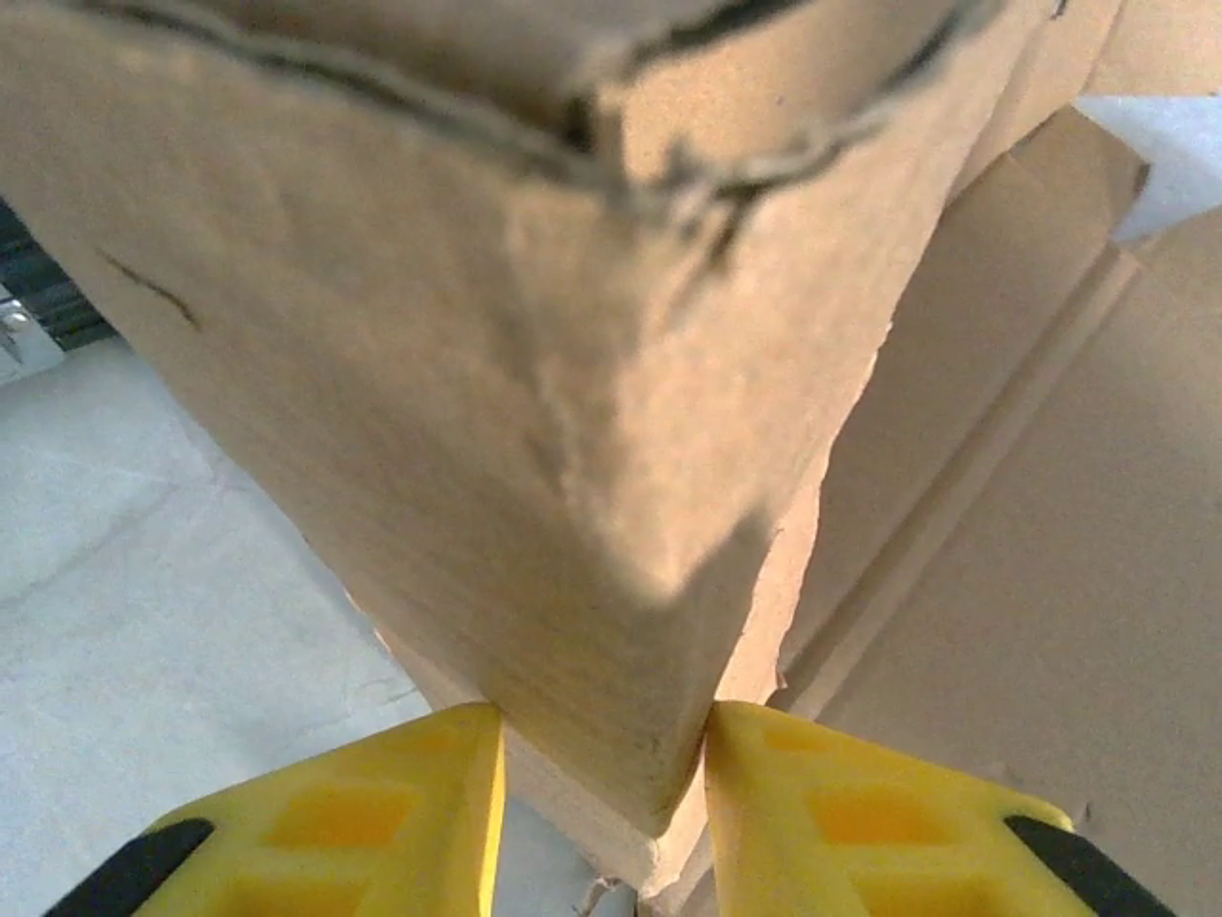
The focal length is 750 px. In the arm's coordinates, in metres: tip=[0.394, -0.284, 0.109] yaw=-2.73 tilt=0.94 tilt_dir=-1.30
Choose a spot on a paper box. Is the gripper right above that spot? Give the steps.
Paper box: at (573, 478)
Going straight down, the gripper lands at: (606, 744)
Gap right in the picture ≈ -0.011 m
Gap up in the picture ≈ 0.011 m
Picture right, in the arm's axes = (cos(yaw), sin(yaw)) = (cos(-2.73), sin(-2.73)) = (-0.916, -0.400)
Picture up, in the arm's axes = (-sin(yaw), cos(yaw)) = (0.400, -0.916)
Move = gap right * picture right + gap up * picture up = -0.011 * (-0.916, -0.400) + 0.011 * (0.400, -0.916) = (0.014, -0.006) m
New position = tip + move = (0.394, -0.284) + (0.014, -0.006) = (0.408, -0.290) m
Distance to move = sqrt(0.014^2 + (-0.006)^2) = 0.015 m
Lined up (within 0.02 m)? 0.015 < 0.02, so yes
